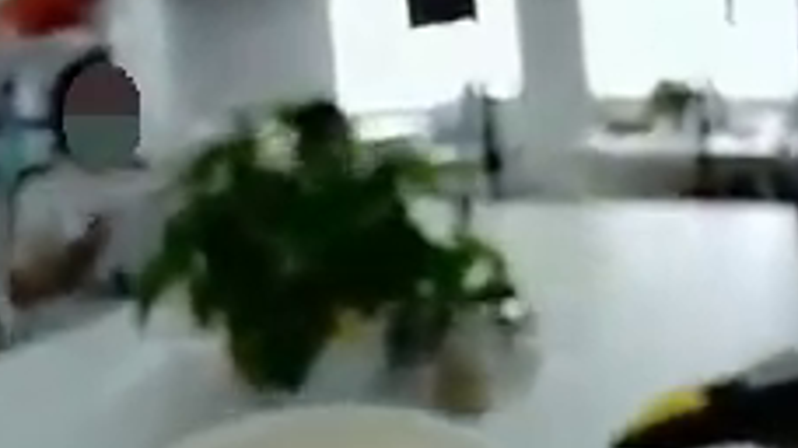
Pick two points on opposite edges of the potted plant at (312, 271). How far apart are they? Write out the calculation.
Actual size ~ 31.8 cm
Endpoints: (215, 144), (388, 369)
Size in the image = sqrt((388 - 215)**2 + (369 - 144)**2) = 284 px
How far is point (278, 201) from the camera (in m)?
0.75
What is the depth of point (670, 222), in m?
1.56
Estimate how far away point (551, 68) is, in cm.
551.4
